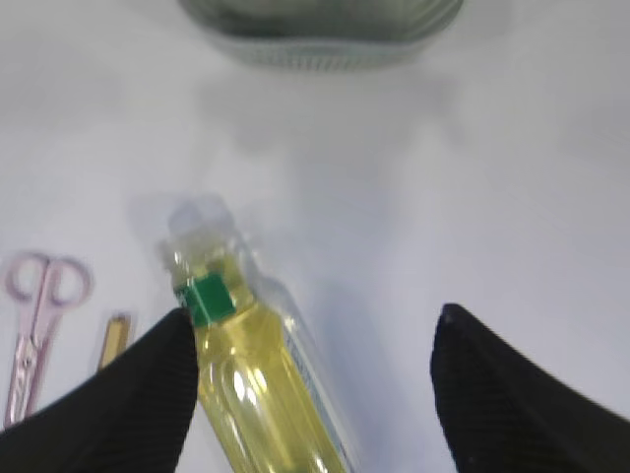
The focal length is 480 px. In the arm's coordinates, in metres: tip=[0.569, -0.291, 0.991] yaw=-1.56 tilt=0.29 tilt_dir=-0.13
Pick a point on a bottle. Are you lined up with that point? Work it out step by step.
Bottle: pixel (251, 374)
Going straight down, the gripper lands at: (294, 214)
Offset right in the image: about -0.026 m
Offset up in the image: about -0.083 m
Image right, in the arm's axes = (cos(yaw), sin(yaw)) = (cos(-1.56), sin(-1.56)) = (0.011, -1.000)
Image up, in the arm's axes = (-sin(yaw), cos(yaw)) = (1.000, 0.011)
Move = offset right * image right + offset up * image up = -0.026 * (0.011, -1.000) + (-0.083) * (1.000, 0.011) = (-0.083, 0.025) m
Goal = tip + move = (0.569, -0.291) + (-0.083, 0.025) = (0.486, -0.266) m
Length of the move = sqrt((-0.083)^2 + 0.025^2) = 0.087 m
Lined up (within 0.02 m)? 0.087 >= 0.02, so no
